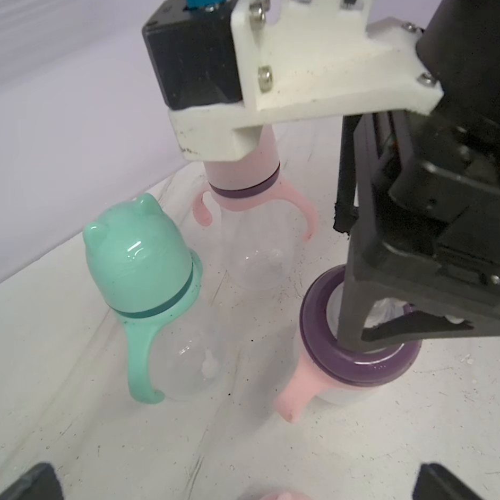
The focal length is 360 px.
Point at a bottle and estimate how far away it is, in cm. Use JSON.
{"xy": [143, 265], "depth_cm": 22.5}
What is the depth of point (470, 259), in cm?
11.3
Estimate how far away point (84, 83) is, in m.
0.498
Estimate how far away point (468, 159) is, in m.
0.100
